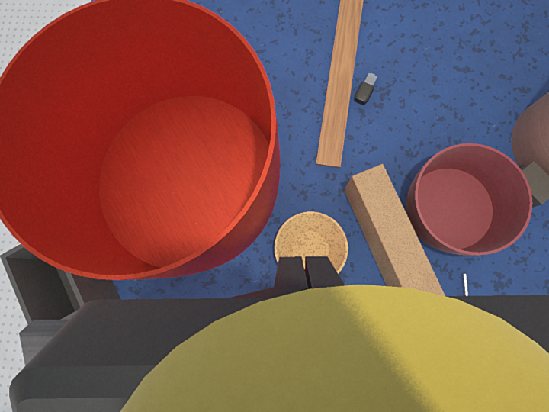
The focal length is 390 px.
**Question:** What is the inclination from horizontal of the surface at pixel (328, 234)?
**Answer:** Around 51 deg

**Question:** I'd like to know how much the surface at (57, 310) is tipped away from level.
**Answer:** Around 90 deg

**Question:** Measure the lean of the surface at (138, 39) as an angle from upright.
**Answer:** Around 1 deg

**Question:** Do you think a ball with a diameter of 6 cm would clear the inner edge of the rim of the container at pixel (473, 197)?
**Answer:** Yes

